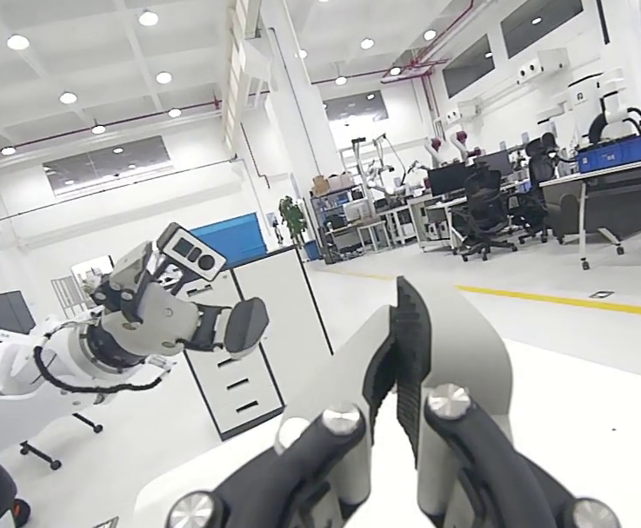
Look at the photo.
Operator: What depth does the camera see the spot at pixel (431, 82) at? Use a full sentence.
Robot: From the viewpoint of this photo, the spot at pixel (431, 82) is 690 cm away.
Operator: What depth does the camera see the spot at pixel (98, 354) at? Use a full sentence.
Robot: From the viewpoint of this photo, the spot at pixel (98, 354) is 43 cm away.
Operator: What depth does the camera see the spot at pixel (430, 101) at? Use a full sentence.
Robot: From the viewpoint of this photo, the spot at pixel (430, 101) is 690 cm away.
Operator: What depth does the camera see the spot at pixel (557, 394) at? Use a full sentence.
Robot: From the viewpoint of this photo, the spot at pixel (557, 394) is 44 cm away.
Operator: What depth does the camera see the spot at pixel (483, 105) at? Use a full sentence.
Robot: From the viewpoint of this photo, the spot at pixel (483, 105) is 633 cm away.
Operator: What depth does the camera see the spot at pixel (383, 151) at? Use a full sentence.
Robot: From the viewpoint of this photo, the spot at pixel (383, 151) is 664 cm away.
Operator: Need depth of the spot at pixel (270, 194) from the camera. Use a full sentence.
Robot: The range from the camera to the spot at pixel (270, 194) is 683 cm.
